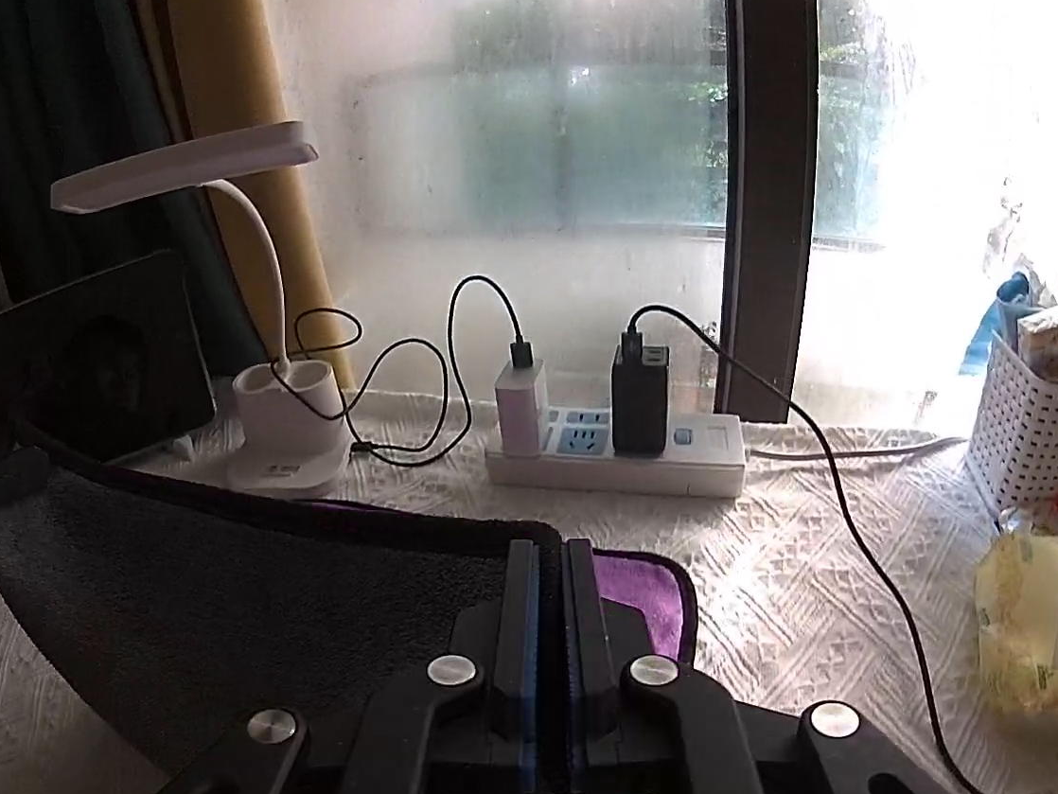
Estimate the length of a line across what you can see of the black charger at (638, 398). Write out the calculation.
Real size ≈ 8.6 cm
Opposite edges: (638, 454), (640, 332)
Size in pixels = √((640 - 638)² + (454 - 332)²) = 122 px
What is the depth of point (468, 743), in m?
0.067
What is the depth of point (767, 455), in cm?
41.8
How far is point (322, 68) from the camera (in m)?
0.501
